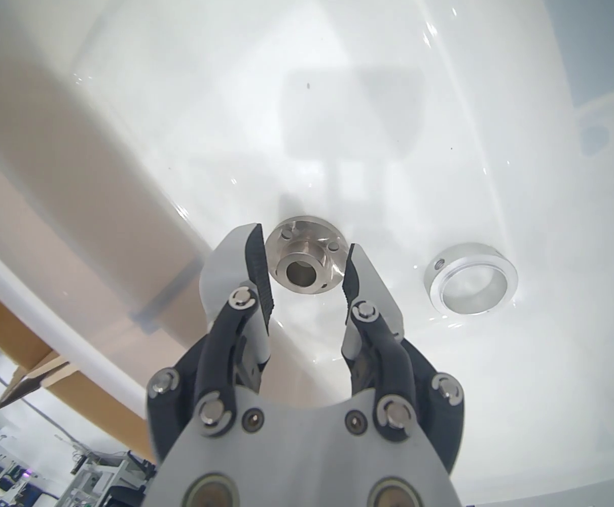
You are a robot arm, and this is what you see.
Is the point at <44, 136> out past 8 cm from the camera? Yes
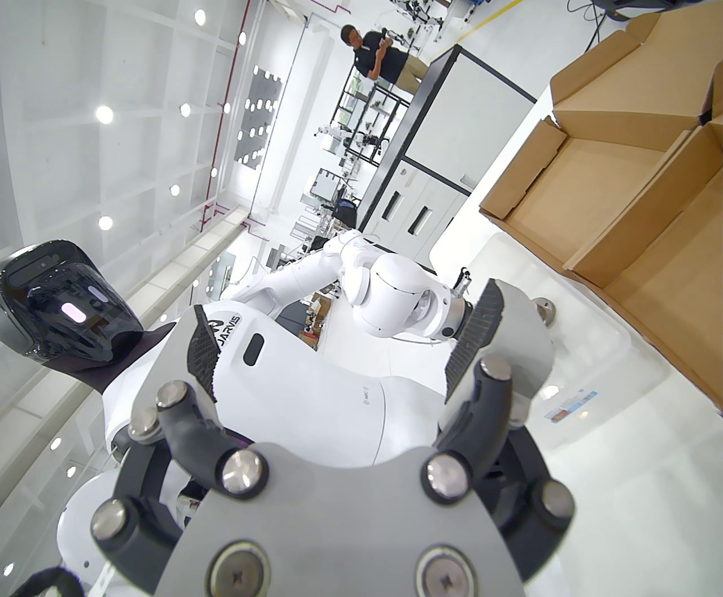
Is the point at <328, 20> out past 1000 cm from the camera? No
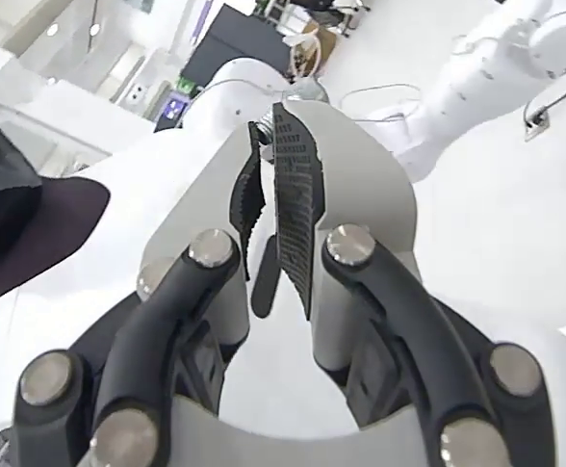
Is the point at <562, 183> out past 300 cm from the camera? No
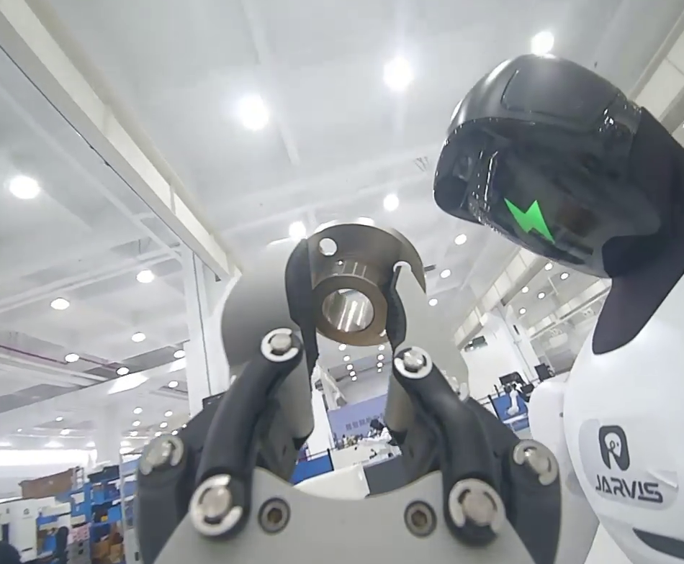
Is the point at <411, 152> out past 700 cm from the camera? No
